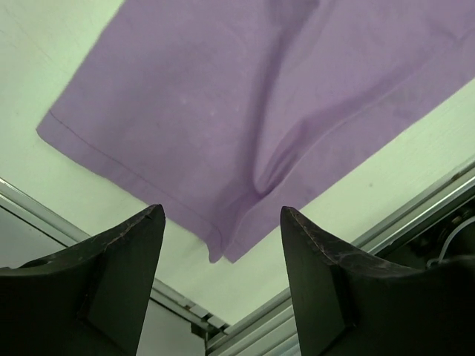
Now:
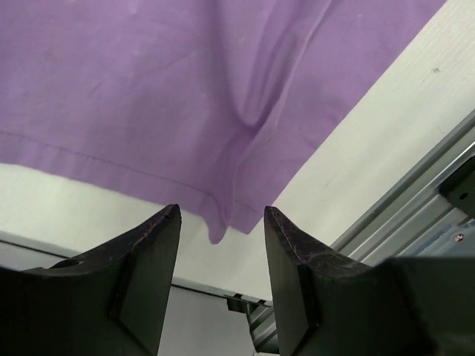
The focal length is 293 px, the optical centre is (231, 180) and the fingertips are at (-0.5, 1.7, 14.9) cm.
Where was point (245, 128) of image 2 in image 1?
[255, 193]
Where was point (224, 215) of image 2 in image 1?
[223, 244]
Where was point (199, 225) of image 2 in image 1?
[199, 244]
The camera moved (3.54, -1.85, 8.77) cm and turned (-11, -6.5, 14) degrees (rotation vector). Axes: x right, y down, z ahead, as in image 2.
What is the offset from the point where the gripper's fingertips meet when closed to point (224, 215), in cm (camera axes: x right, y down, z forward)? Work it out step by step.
Match in image 1: (223, 244)
Lens distortion: small
Corrected for the turn = (223, 244) rotated by (11, 6.5, -14) degrees = (265, 183)
Disparity in x = 265 - 224 = 41 px
Pixels from centre = 265 - 231 = 34 px
Depth = (focal length * move right - pixels from centre * move ahead) / disparity = (293 * 3.54 - 34 * 8.77) / 41 = (1037.22 - 298.18) / 41 = 739.04 / 41 = 18.0 cm
Right of the camera = (x - centre x) * depth / focal length = (224 - 231) * 18.0 / 293 = -0.4 cm
Down from the camera = (y - centre y) * depth / focal length = (215 - 180) * 18.0 / 293 = 2.2 cm
From the fingertips = (right, down, depth) - fingertips = (-0.4, 2.2, 18.0) - (-0.5, 1.7, 14.9) = (0.1, 0.5, 3.1) cm
Between the fingers? no
